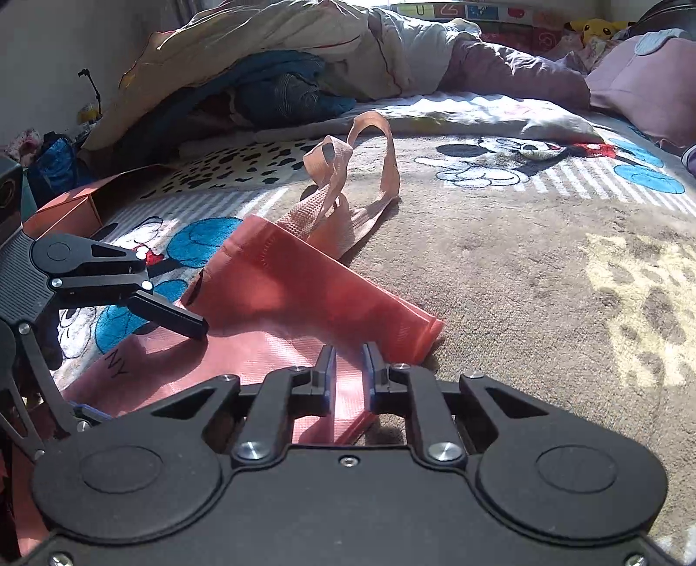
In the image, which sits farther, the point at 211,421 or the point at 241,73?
the point at 241,73

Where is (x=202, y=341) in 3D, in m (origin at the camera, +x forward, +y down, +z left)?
(0.178, 0.036, 0.088)

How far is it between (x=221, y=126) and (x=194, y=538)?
2.550ft

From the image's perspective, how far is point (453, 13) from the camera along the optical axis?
1.154 metres

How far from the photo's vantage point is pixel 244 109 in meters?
0.596

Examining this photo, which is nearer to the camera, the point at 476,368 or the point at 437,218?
the point at 476,368

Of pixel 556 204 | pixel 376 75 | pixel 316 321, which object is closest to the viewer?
pixel 316 321

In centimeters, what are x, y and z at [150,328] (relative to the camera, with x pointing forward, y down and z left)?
(19.9, 3.4, 14.3)

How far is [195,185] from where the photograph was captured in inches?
16.86

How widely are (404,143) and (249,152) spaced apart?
272mm

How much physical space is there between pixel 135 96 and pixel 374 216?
77.0cm

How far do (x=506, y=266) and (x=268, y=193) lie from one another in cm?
26.3

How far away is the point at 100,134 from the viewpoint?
27.08 inches

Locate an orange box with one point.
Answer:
[73,204]

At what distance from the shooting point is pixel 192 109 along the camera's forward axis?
0.598 metres

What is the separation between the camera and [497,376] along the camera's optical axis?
134 mm

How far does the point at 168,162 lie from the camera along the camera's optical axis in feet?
2.145

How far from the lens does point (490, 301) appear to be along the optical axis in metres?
0.171
